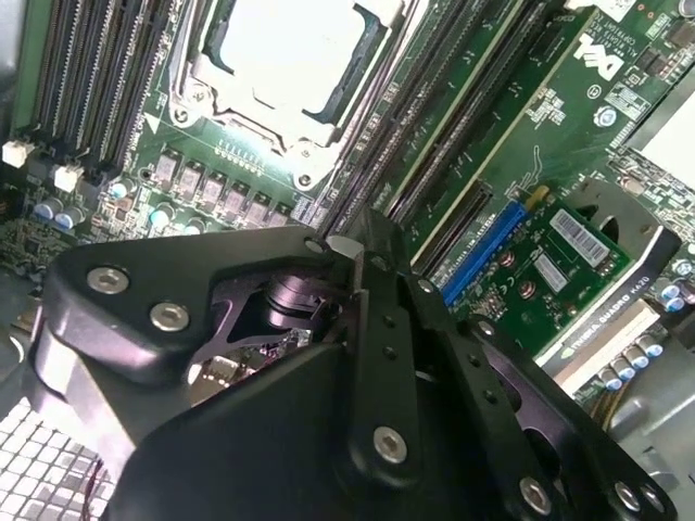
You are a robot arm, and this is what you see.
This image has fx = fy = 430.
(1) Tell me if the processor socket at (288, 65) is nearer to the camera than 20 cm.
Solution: yes
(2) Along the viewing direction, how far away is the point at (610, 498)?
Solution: 7.9 cm
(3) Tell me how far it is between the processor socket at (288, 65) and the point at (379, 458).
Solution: 14.1 cm
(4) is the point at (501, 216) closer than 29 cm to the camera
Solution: yes
